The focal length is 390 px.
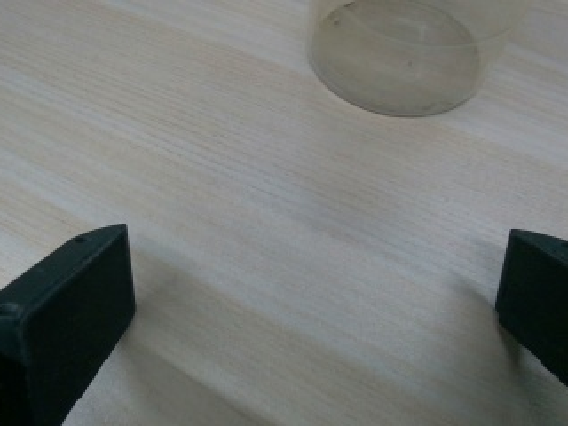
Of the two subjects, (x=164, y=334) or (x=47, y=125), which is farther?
(x=47, y=125)

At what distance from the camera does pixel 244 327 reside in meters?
0.096

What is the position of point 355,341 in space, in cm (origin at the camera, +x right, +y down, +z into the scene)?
(1.8, 3.1, 9.4)

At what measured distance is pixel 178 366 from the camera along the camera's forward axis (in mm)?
91

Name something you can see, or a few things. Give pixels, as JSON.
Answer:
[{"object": "glass jar", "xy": [405, 54]}]

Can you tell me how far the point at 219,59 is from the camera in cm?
13.9

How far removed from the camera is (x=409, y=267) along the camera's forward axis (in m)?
0.103

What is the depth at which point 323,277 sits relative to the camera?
0.333 ft

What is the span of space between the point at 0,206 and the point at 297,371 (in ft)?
0.317

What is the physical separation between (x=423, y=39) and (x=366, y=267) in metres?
0.065

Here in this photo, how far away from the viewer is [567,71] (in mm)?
137

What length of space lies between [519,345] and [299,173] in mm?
73

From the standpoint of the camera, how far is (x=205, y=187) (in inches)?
4.49

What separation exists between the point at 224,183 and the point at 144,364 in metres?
0.053

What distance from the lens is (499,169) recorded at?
11.8 centimetres

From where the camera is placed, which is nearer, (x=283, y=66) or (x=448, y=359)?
(x=448, y=359)

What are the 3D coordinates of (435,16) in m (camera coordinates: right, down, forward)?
(0.041, -0.053, 0.105)

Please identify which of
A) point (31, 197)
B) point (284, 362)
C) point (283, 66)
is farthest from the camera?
point (283, 66)
